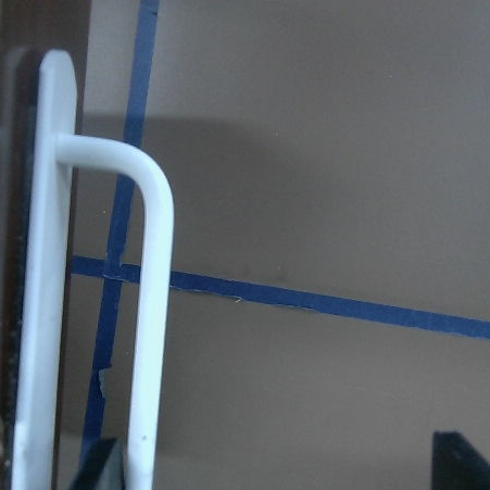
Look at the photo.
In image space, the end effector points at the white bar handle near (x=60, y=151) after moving up.
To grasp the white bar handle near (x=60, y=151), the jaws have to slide left.
